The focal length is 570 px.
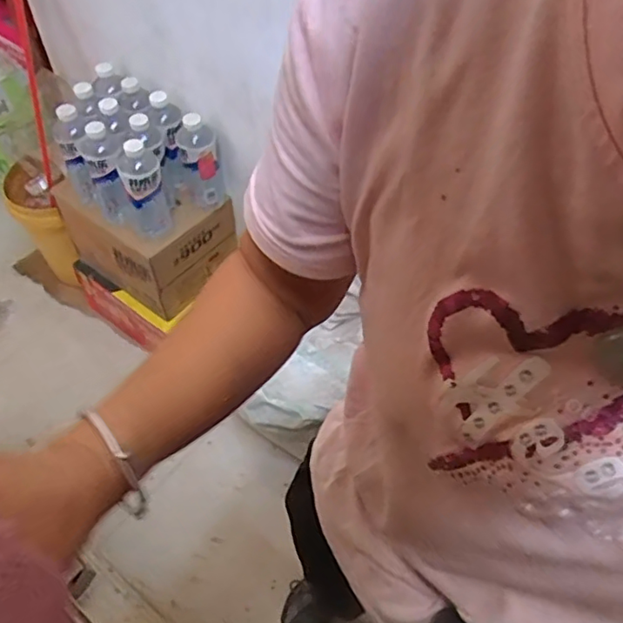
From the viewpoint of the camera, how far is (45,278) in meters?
1.87

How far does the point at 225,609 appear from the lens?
1.31 meters

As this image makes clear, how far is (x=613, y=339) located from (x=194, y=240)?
4.090 ft

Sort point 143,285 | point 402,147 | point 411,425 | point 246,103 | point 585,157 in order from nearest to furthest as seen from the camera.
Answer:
1. point 585,157
2. point 402,147
3. point 411,425
4. point 246,103
5. point 143,285

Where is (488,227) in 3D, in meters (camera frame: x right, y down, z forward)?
(0.068, -0.032, 0.221)

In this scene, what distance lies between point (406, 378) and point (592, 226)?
0.11m

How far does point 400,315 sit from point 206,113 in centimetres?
109.8

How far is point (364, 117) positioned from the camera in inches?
9.81

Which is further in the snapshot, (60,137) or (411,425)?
(60,137)

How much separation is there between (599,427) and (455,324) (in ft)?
0.22

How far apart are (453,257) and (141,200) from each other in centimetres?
109.9

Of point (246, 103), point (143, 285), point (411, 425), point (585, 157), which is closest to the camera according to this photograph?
point (585, 157)

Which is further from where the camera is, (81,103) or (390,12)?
(81,103)

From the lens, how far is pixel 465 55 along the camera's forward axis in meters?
0.21

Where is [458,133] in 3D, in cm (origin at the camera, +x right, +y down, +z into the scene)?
(5.7, -6.8, 22.0)

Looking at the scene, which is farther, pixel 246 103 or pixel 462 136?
pixel 246 103

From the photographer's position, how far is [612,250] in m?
0.20

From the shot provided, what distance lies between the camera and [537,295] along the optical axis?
0.22 meters

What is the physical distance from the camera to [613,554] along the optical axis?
0.24 meters

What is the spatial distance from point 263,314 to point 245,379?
44 mm

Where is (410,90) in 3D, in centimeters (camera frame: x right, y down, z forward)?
(4.0, -8.8, 23.0)

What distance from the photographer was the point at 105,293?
1.56 meters

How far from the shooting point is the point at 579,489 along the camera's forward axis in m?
0.23
